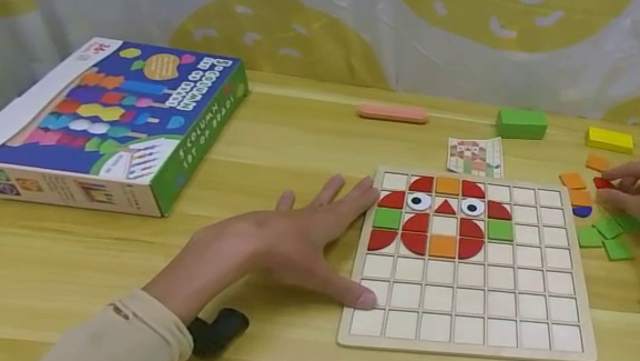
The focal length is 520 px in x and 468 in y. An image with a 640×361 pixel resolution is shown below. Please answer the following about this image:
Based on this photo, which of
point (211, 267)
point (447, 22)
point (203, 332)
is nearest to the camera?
point (211, 267)

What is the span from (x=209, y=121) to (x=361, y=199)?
0.630 ft

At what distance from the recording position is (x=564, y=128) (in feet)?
2.151

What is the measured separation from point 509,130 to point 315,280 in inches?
12.82

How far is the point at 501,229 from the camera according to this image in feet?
1.735

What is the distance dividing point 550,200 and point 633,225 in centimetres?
9.6

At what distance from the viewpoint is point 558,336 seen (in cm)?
44.9

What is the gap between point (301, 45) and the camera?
0.688 m

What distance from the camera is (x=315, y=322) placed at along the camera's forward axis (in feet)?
1.581

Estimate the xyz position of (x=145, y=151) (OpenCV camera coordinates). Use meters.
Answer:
(-0.156, -0.033, 0.562)

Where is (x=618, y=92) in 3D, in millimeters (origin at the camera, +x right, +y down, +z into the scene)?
(385, -124, 613)

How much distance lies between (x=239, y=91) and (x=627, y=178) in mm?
484

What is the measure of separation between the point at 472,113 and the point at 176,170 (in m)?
0.352

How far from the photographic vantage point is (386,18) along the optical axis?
0.626 meters

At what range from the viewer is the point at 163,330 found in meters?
0.391

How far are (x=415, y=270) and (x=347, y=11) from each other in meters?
0.348

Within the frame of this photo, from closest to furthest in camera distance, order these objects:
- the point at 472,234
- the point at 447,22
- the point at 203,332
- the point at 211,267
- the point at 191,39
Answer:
the point at 211,267
the point at 203,332
the point at 472,234
the point at 447,22
the point at 191,39

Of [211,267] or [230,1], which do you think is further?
[230,1]

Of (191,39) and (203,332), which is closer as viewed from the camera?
(203,332)

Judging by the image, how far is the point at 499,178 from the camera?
0.584m

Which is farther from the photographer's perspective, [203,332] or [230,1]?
[230,1]

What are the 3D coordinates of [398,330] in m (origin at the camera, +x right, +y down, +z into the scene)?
(0.068, 0.142, 0.471)

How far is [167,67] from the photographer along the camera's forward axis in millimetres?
654
